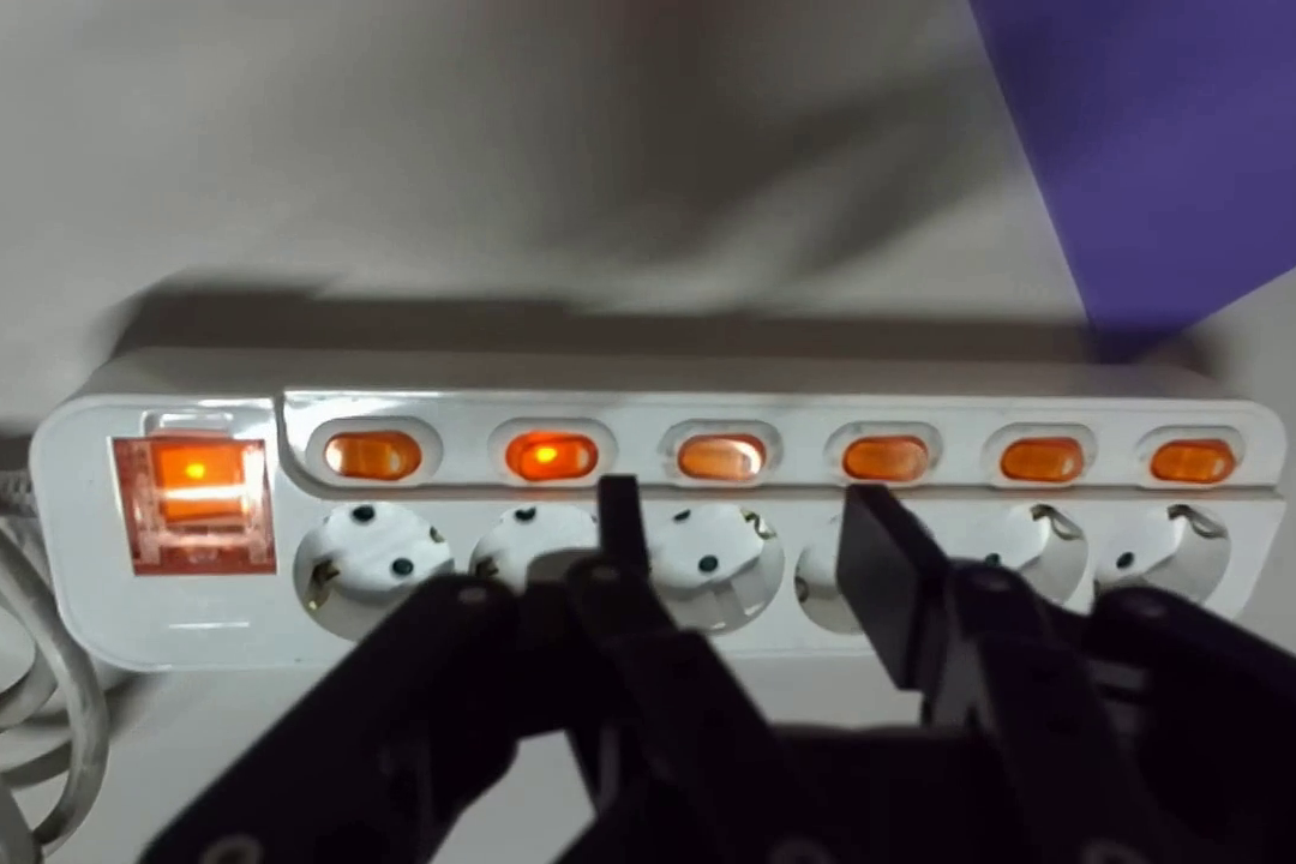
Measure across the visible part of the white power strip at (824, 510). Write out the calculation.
True size: about 31.3 cm
Opposite edges: (39, 510), (1283, 510)
Size in pixels = 1283 - 39 = 1244 px
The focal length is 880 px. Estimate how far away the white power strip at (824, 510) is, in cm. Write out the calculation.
Distance = focal length * true size / size in pixels = 880 * 31.3 / 1244 = 22.1 cm
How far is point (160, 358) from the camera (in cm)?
21.5
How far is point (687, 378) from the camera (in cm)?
22.1
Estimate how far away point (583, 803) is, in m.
0.303
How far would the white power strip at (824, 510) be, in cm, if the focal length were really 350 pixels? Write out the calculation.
Distance = focal length * true size / size in pixels = 350 * 31.3 / 1244 = 8.8 cm
